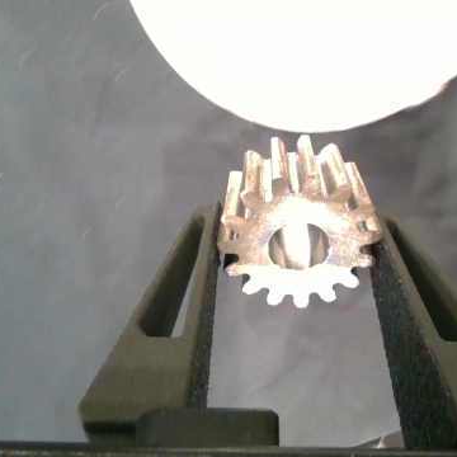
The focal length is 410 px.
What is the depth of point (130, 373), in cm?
6.9
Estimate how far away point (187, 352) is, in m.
0.072
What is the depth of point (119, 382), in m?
0.068
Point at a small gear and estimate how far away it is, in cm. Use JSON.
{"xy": [298, 230], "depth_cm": 10.9}
